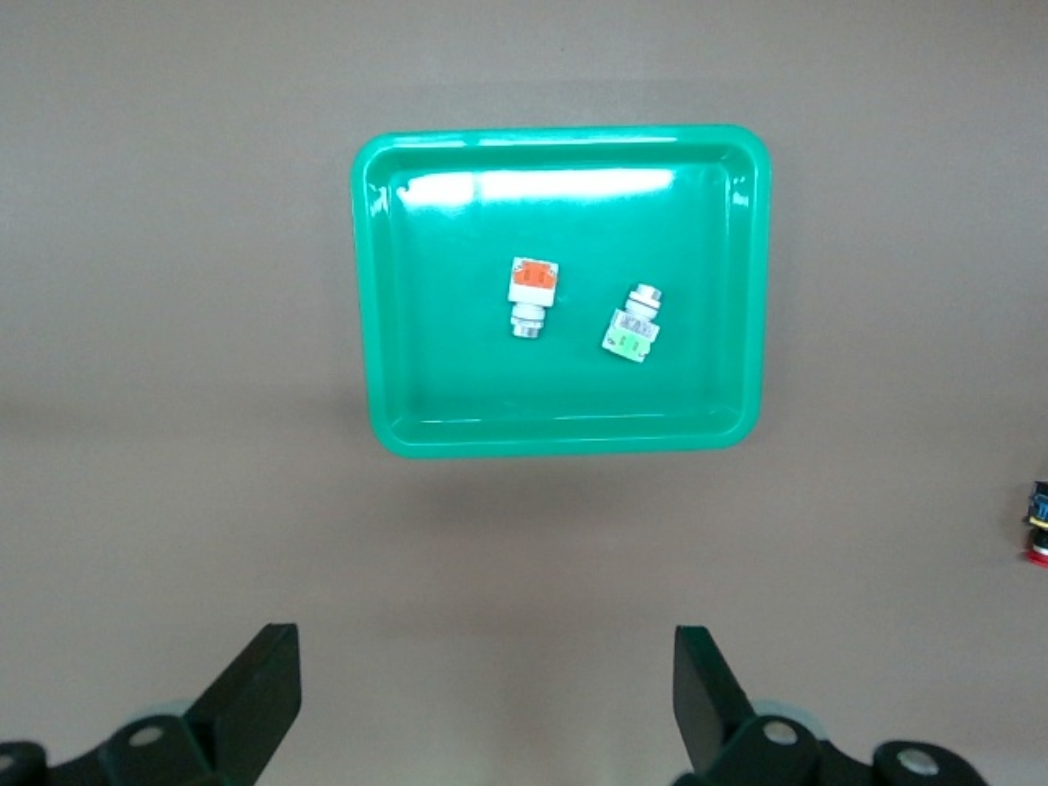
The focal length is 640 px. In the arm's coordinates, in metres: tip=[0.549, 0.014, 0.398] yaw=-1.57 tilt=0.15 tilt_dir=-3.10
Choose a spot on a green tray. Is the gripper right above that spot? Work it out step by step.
Green tray: pixel (393, 293)
Where the gripper would land: (514, 360)
Error right in the image ≈ -0.100 m
Error up in the image ≈ 0.060 m
Image right, in the arm's axes = (cos(yaw), sin(yaw)) = (cos(-1.57), sin(-1.57)) = (0.001, -1.000)
Image up, in the arm's axes = (-sin(yaw), cos(yaw)) = (1.000, 0.001)
Move = error right × image right + error up × image up = -0.100 × (0.001, -1.000) + 0.060 × (1.000, 0.001) = (0.060, 0.100) m
Goal = tip + move = (0.549, 0.014) + (0.060, 0.100) = (0.609, 0.114) m
Length of the move = √(0.060² + 0.100²) = 0.117 m
Lined up (within 0.02 m)? 0.117 ≥ 0.02, so no
